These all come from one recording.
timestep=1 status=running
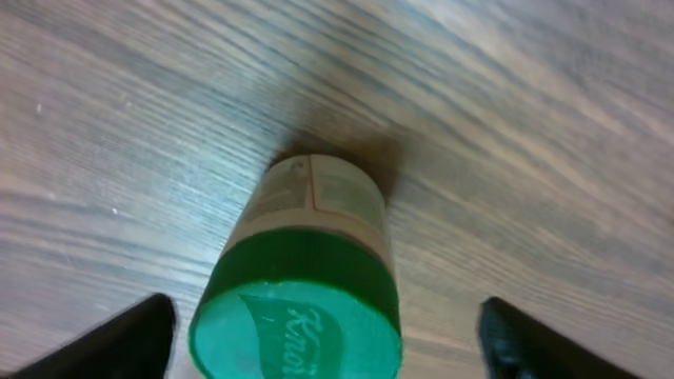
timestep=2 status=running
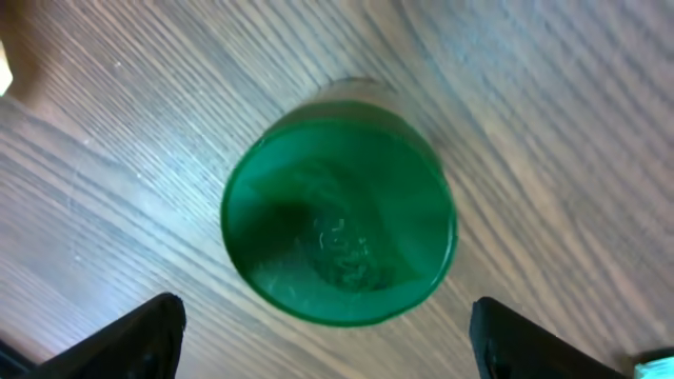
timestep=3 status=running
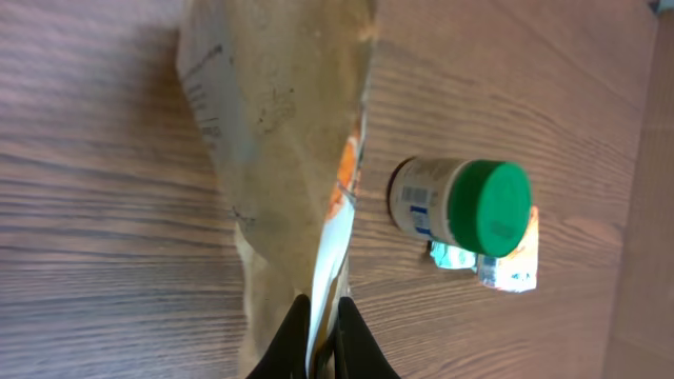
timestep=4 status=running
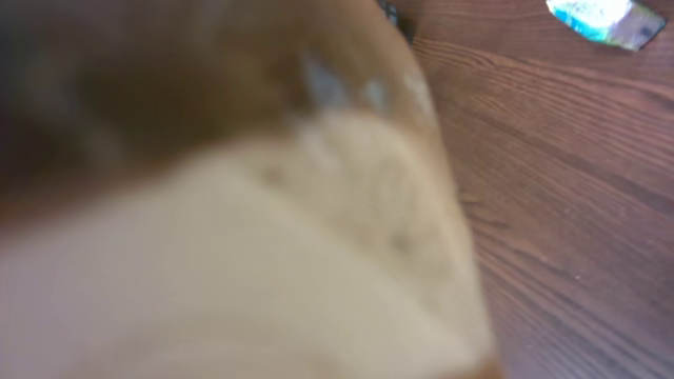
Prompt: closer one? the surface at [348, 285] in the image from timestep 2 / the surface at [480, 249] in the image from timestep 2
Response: surface at [348, 285] in the image from timestep 2

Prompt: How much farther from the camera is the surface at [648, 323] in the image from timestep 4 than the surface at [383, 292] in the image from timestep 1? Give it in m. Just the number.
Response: 0.149

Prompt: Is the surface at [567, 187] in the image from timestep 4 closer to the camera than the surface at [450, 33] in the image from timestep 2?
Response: no

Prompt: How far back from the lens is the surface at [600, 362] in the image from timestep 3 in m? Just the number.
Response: 0.601

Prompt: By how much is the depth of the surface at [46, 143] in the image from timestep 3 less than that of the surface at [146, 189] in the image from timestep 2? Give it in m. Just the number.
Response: 0.038

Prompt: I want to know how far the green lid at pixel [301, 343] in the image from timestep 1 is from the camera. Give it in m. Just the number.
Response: 0.089

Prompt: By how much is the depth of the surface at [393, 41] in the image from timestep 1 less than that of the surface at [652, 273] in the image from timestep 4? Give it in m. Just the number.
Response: 0.110

